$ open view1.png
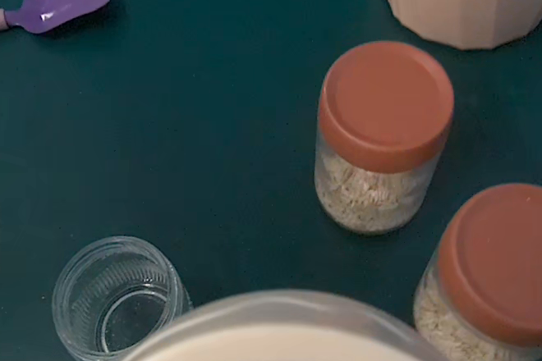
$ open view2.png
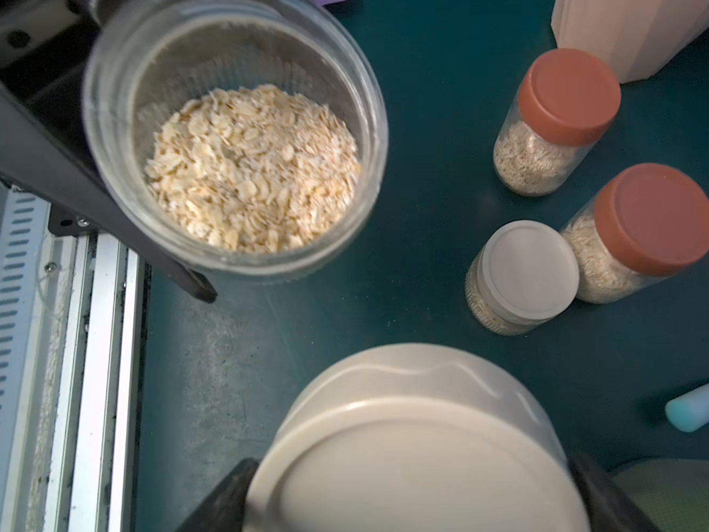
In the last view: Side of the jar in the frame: right.
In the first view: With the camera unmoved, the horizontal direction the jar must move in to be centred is left.
